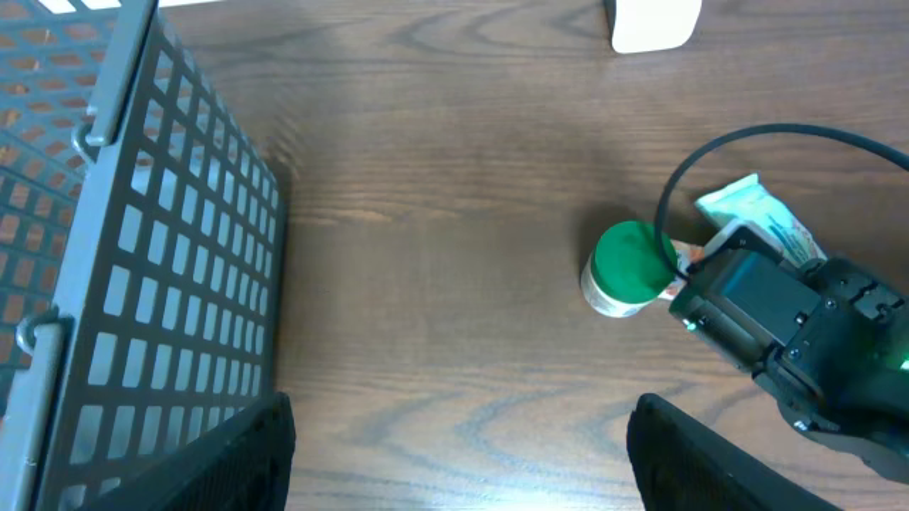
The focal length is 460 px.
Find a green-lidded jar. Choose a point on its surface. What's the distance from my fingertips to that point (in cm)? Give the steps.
Where the fingertips would meet: at (453, 419), depth ≈ 9.5 cm
Green-lidded jar: at (627, 277), depth ≈ 36.6 cm
Forward = object depth - fingertip depth = 36.6 - 9.5 = 27.1 cm
Right of the fingertips ≈ 13.5 cm
Down from the fingertips ≈ -1.7 cm
Straight-line distance = √(forward² + right² + down²) = √(27.1² + 13.5² + (-1.7)²) = 30.3 cm
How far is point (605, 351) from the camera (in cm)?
43.5
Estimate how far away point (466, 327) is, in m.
0.45
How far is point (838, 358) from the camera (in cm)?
24.7
